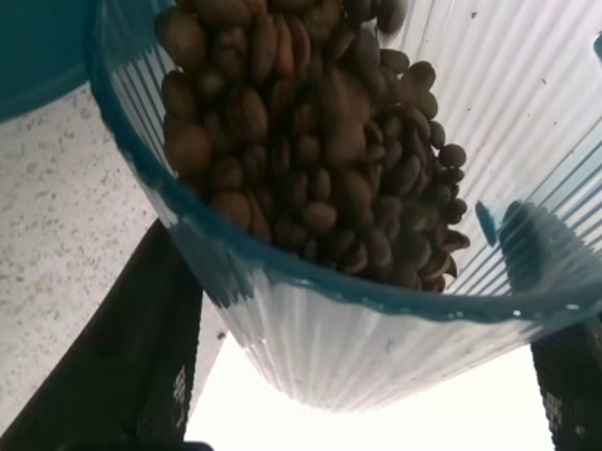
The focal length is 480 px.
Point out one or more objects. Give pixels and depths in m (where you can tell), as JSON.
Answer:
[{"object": "cup", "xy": [471, 218]}, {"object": "beans", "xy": [308, 129], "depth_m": 0.102}]

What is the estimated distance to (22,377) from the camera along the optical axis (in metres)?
0.31

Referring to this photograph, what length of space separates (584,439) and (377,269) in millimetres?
50

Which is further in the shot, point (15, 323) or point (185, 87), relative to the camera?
point (15, 323)

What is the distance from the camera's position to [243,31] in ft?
0.31

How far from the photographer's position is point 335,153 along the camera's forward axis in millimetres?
101

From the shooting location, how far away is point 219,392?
2.040ft

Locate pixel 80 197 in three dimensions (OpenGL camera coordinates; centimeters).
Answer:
(-11.3, 1.4, -25.2)

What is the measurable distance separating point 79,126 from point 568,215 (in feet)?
0.67

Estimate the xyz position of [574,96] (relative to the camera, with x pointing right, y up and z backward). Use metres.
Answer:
(0.062, 0.029, -0.107)

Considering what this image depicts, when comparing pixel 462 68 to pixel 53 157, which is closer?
pixel 462 68

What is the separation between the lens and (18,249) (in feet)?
0.79

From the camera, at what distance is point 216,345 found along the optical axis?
0.58 meters

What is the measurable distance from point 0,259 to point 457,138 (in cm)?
21.8

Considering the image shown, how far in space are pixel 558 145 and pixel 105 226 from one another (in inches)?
9.59

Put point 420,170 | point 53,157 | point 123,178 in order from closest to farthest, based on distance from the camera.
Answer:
point 420,170 → point 53,157 → point 123,178

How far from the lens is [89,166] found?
0.24m

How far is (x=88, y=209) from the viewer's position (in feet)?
0.85
